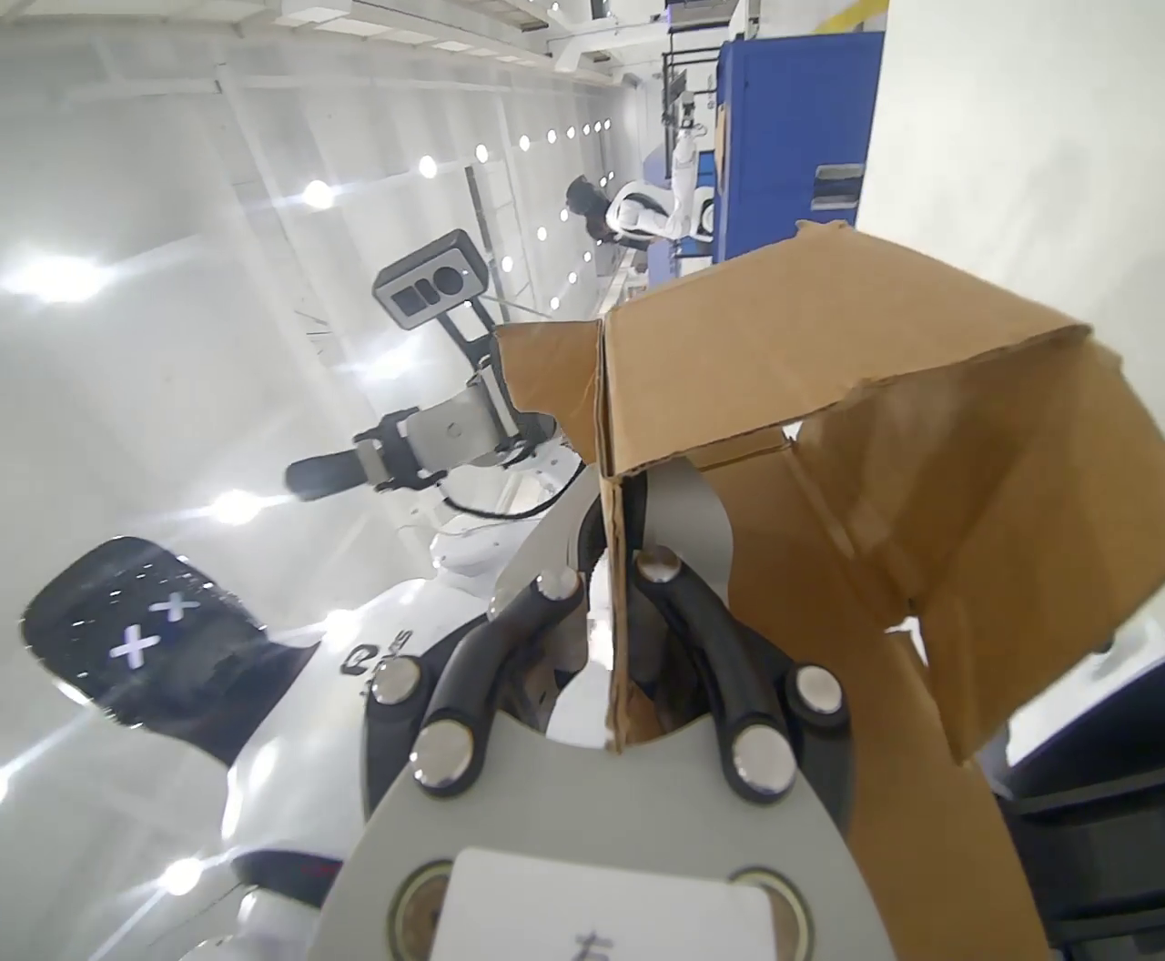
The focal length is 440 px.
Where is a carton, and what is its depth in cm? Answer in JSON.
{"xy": [972, 471], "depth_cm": 11.0}
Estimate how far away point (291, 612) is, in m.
3.60
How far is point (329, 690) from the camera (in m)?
0.37
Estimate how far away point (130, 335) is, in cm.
267.8
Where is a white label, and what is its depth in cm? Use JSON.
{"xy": [507, 905], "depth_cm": 4.6}
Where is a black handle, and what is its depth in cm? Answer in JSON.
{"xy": [313, 479], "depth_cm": 22.3}
